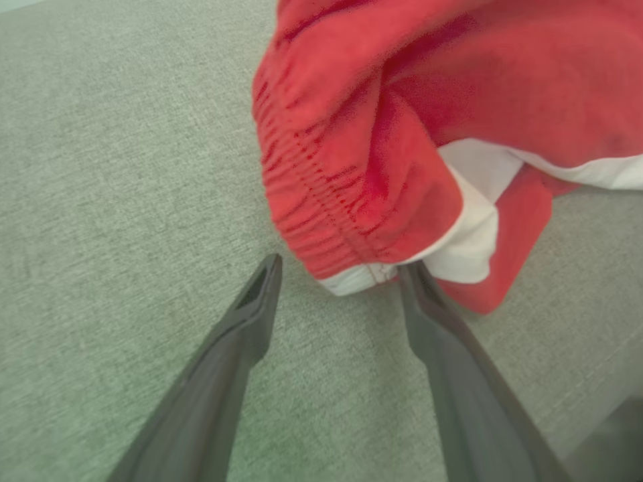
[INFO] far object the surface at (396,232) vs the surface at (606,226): The surface at (606,226)
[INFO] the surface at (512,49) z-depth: 3.6 inches
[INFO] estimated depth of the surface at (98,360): 4.1 inches
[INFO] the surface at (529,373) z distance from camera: 4.4 inches
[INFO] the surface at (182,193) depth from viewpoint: 5.2 inches
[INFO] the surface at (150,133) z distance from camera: 5.8 inches
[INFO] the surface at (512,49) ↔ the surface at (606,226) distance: 3.8 inches
